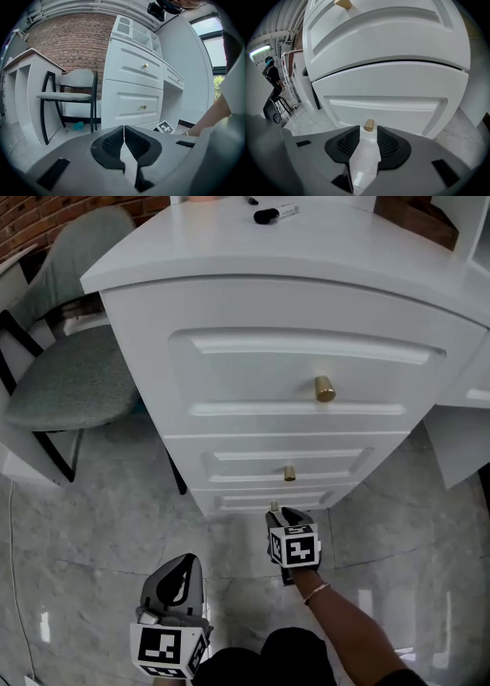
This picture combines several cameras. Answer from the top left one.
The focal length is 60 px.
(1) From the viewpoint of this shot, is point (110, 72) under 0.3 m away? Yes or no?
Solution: yes
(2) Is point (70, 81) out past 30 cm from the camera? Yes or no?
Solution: yes
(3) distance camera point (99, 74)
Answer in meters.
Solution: 0.796 m
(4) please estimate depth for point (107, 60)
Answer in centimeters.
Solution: 21.7 cm
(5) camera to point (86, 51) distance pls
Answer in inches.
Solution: 26.9 in
